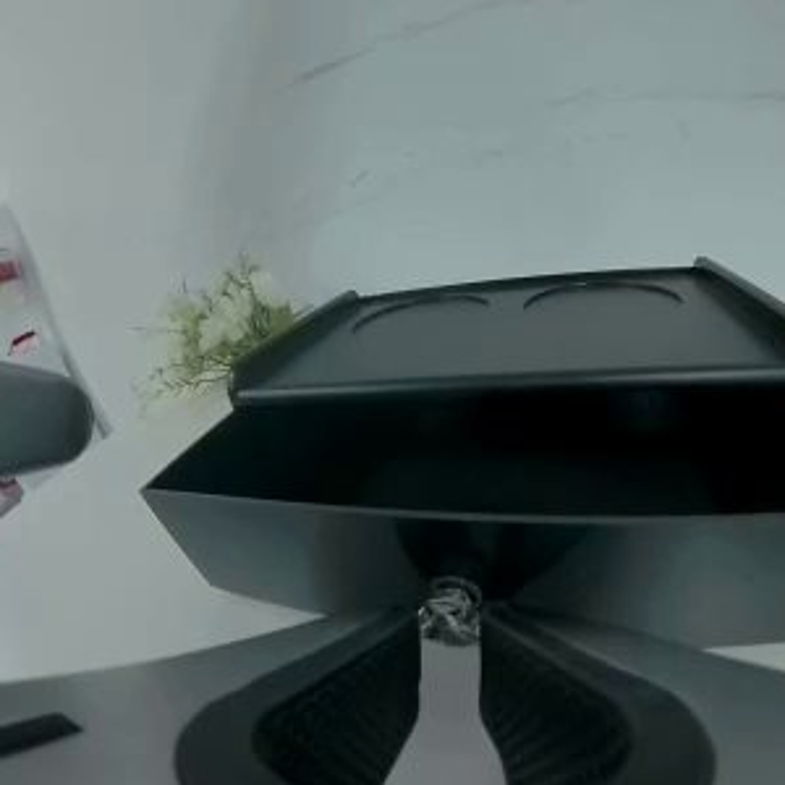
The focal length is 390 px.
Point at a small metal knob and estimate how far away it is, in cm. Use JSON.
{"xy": [448, 613], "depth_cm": 8.8}
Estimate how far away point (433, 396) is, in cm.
13.9
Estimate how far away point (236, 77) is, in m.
0.35
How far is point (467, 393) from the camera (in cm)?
13.6
